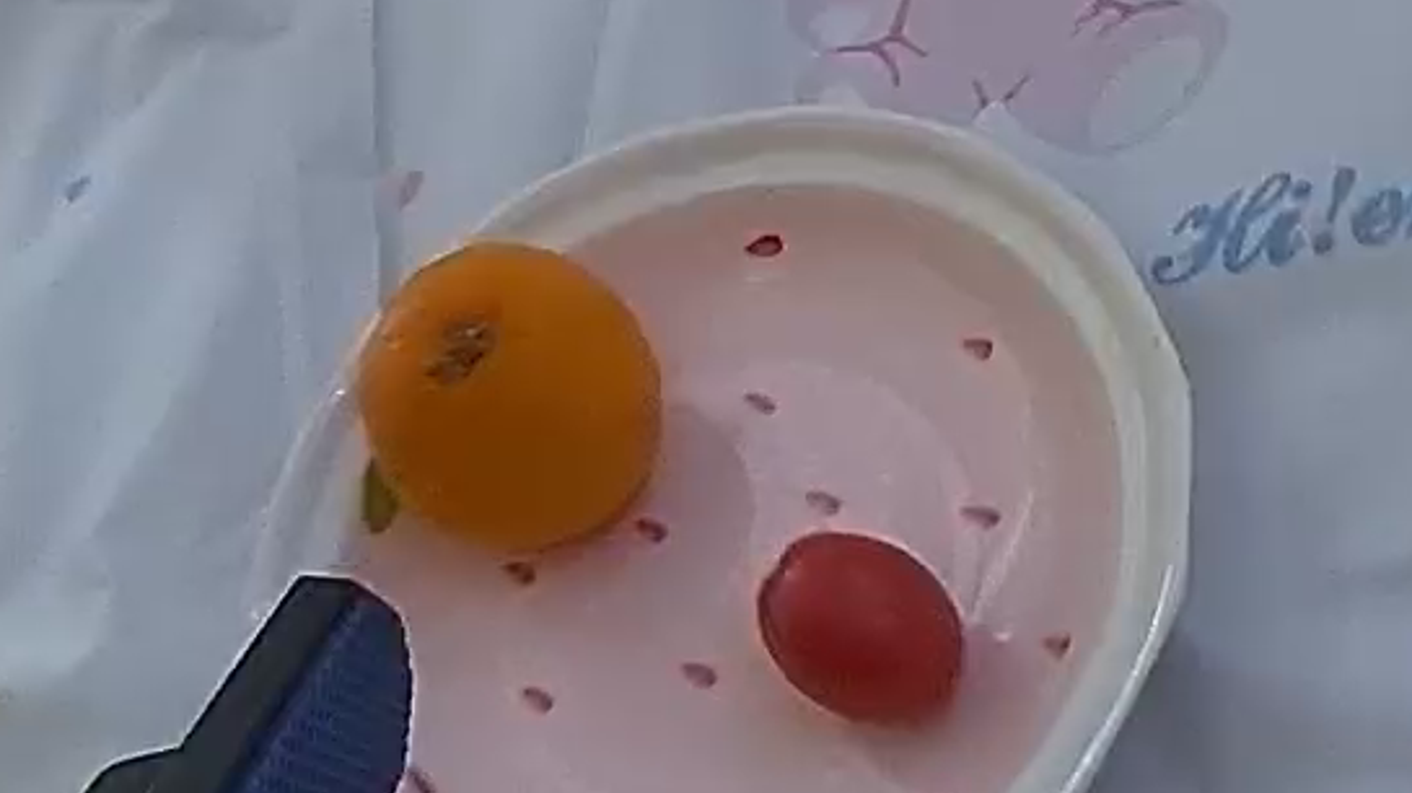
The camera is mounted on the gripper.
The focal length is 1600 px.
Prompt: bigger irl: the orange at pixel column 503, row 392 or the red cherry tomato at pixel column 853, row 625?
Response: the orange

Prompt: Which way across the photo must the red cherry tomato at pixel column 853, row 625 be dragged so that it reaches the orange at pixel column 503, row 392? Answer right or left.
Response: left

Prompt: To bring the orange at pixel column 503, row 392 to the pink plate at pixel column 1120, row 369, should the robot move it toward the left or the right side of the image?
Response: right

Prompt: The orange at pixel column 503, row 392 doesn't move. Which direction in the frame, up or down, does the red cherry tomato at pixel column 853, row 625 have to travel to reach it?
Response: up

Prompt: From the pink plate at pixel column 1120, row 369, which vertical direction in the image leads to the red cherry tomato at pixel column 853, row 625? Say up or down.
Response: down

